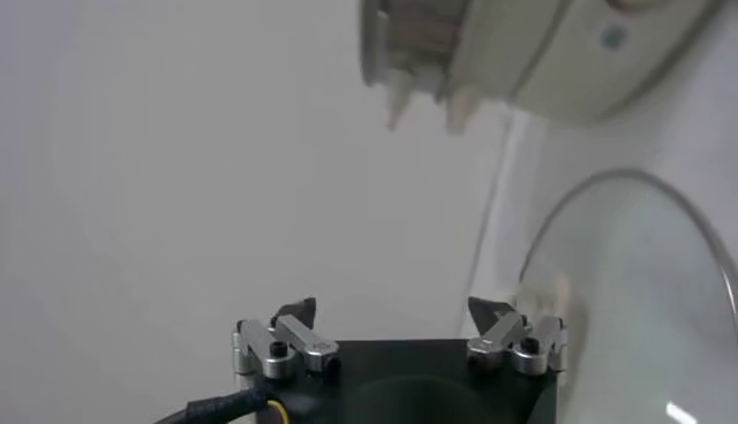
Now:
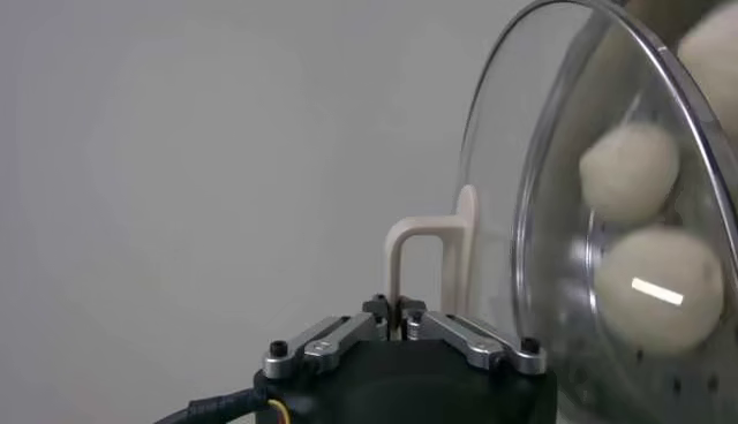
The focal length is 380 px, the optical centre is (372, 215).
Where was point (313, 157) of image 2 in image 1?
[251, 61]
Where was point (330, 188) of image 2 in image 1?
[266, 87]
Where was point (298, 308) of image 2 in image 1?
[240, 199]
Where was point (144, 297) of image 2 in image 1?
[105, 192]
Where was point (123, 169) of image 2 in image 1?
[93, 75]
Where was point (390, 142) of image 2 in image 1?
[315, 46]
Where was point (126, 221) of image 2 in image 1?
[93, 121]
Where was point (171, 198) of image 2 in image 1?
[132, 100]
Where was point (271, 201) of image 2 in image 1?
[217, 100]
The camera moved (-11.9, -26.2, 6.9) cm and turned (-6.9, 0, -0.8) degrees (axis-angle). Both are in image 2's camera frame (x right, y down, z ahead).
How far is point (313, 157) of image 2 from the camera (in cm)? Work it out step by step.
Match in image 1: (251, 61)
Lens distortion: small
Corrected for the turn = (251, 61) rotated by (6.9, 0, 0.8) degrees = (246, 3)
Shift in y = 3 - 157 = -154 px
Pixels from centre = 3 - 215 = -212 px
Depth = (focal length * move down - pixels from centre * move ahead) / shift = (380 * (-26.2) - (-212) * 6.9) / (-154) = (-9956 - (-1462.8)) / (-154) = -8493.2 / (-154) = 55.2 cm
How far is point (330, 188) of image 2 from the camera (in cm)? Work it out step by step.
Match in image 1: (266, 87)
Lens distortion: small
Corrected for the turn = (266, 87) rotated by (6.9, 0, 0.8) degrees = (263, 32)
Shift in y = 32 - 188 = -156 px
Pixels from centre = 32 - 215 = -183 px
Depth = (focal length * move down - pixels from centre * move ahead) / shift = (380 * (-26.2) - (-183) * 6.9) / (-156) = (-9956 - (-1262.7)) / (-156) = -8693.3 / (-156) = 55.7 cm
